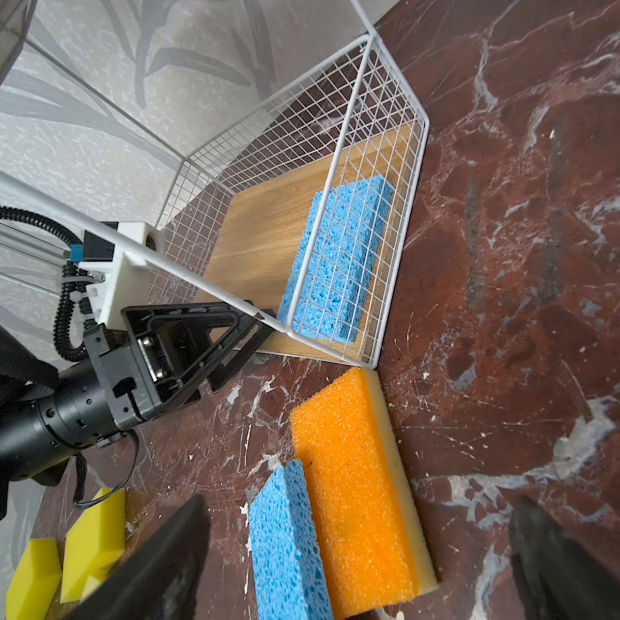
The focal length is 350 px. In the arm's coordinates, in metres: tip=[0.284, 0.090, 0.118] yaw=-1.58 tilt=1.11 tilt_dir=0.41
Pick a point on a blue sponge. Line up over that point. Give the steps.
Blue sponge: at (349, 263)
Going straight down, the gripper lands at: (496, 510)
Gap right in the picture: about -0.065 m
Gap up in the picture: about 0.148 m
Picture right, in the arm's axes = (cos(yaw), sin(yaw)) = (cos(-1.58), sin(-1.58)) = (-0.009, -1.000)
Picture up, in the arm's axes = (-sin(yaw), cos(yaw)) = (1.000, -0.009)
Move = gap right * picture right + gap up * picture up = -0.065 * (-0.009, -1.000) + 0.148 * (1.000, -0.009) = (0.149, 0.064) m
Target = tip + move = (0.284, 0.090) + (0.149, 0.064) = (0.433, 0.154) m
Length of the move = sqrt(0.149^2 + 0.064^2) = 0.162 m
Already lined up (within 0.02 m)? 0.162 >= 0.02, so no
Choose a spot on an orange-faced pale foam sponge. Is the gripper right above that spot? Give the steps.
Orange-faced pale foam sponge: at (369, 532)
Going straight down, the gripper lands at: (496, 510)
Gap right in the picture: about -0.061 m
Gap up in the picture: about -0.010 m
Picture right, in the arm's axes = (cos(yaw), sin(yaw)) = (cos(-1.58), sin(-1.58)) = (-0.009, -1.000)
Picture up, in the arm's axes = (-sin(yaw), cos(yaw)) = (1.000, -0.009)
Move = gap right * picture right + gap up * picture up = -0.061 * (-0.009, -1.000) + (-0.010) * (1.000, -0.009) = (-0.009, 0.061) m
Target = tip + move = (0.284, 0.090) + (-0.009, 0.061) = (0.275, 0.151) m
Length of the move = sqrt((-0.009)^2 + 0.061^2) = 0.062 m
Lined up (within 0.02 m)? 0.062 >= 0.02, so no
